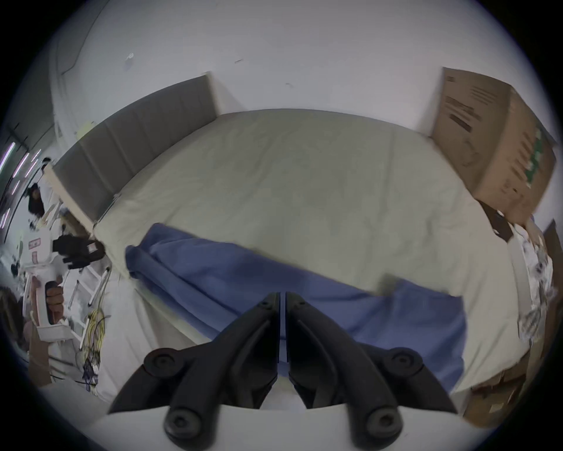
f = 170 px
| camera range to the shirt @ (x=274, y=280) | 0.252 m |
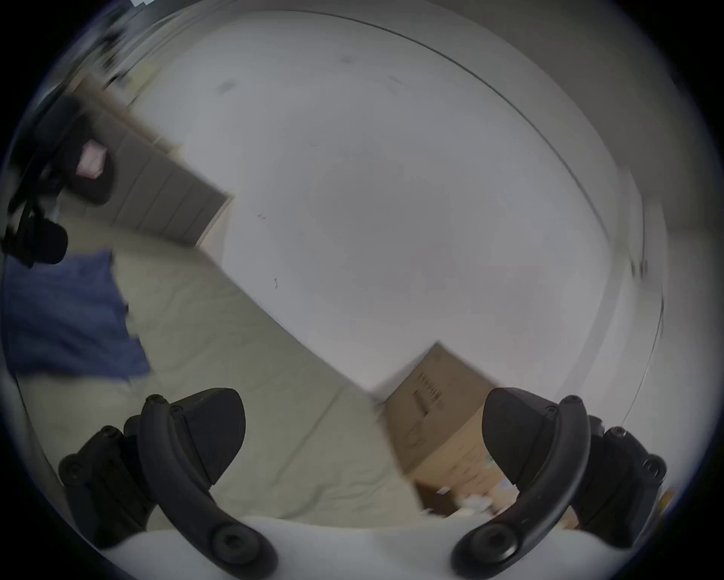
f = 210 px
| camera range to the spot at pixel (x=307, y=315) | 1.129 m |
